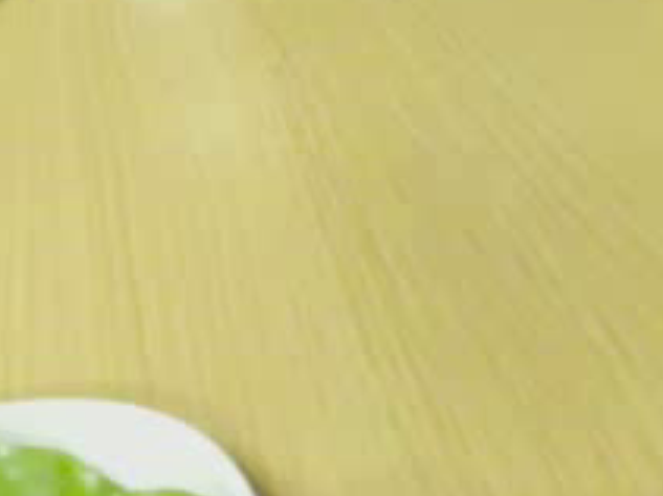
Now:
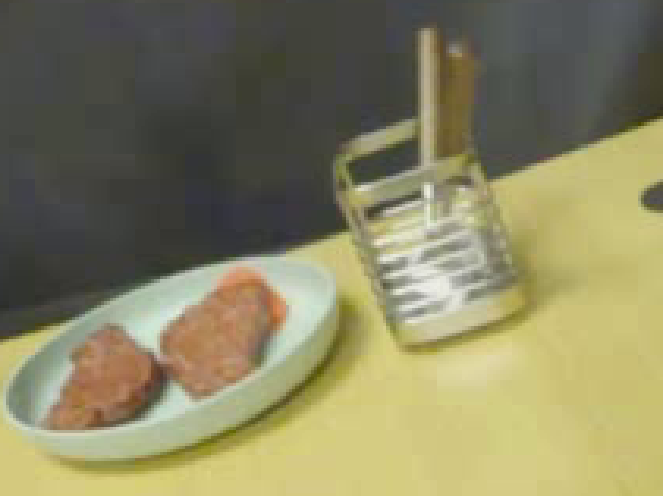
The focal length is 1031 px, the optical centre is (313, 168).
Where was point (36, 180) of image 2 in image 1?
out of view
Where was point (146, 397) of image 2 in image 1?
out of view
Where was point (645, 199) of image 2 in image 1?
out of view
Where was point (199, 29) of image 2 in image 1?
out of view
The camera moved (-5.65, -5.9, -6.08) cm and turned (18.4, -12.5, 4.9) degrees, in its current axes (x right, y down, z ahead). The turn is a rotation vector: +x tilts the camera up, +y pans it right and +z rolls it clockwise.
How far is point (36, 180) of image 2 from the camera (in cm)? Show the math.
Match in image 1: out of view, so can't triangulate
Depth by eye ≈ 90.7 cm
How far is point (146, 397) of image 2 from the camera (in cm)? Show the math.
Match in image 1: out of view, so can't triangulate
Depth by eye ≈ 58.8 cm
